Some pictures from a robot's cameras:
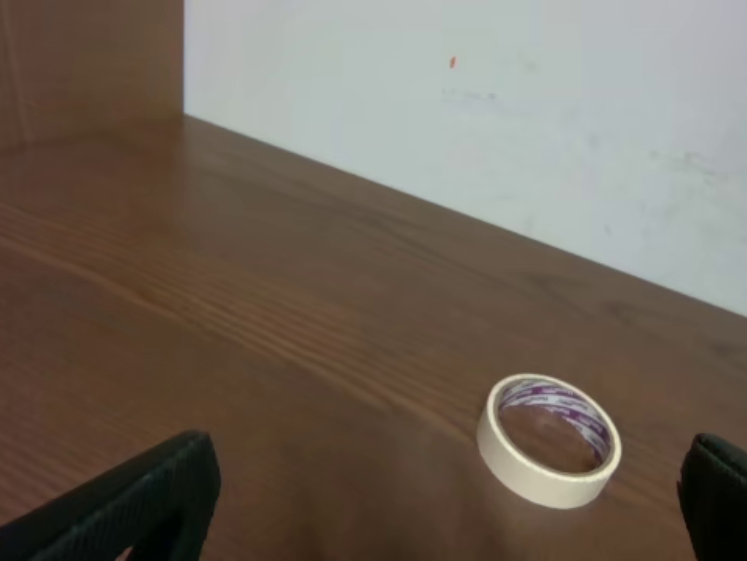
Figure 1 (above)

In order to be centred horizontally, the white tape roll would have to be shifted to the left.
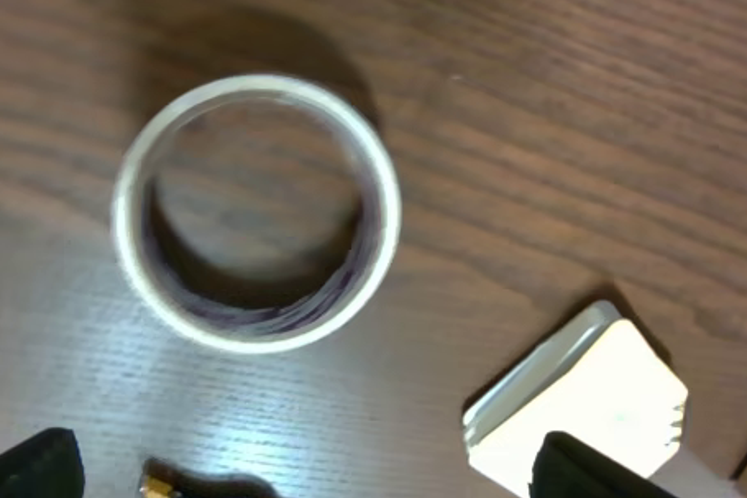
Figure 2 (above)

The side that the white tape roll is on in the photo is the left.
